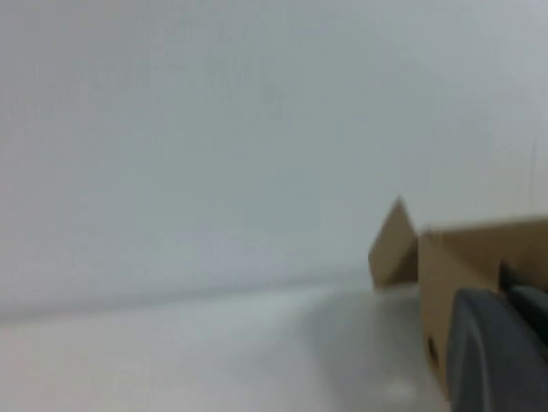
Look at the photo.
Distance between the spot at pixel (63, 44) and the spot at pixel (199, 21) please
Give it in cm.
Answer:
About 15.1cm
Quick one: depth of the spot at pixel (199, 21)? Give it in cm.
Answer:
About 67.4cm
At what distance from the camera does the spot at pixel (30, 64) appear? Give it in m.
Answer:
About 0.660m
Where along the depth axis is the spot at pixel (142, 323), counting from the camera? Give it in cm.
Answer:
About 66.0cm
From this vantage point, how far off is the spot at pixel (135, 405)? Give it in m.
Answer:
About 0.516m
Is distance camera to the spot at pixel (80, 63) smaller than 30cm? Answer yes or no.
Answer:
No
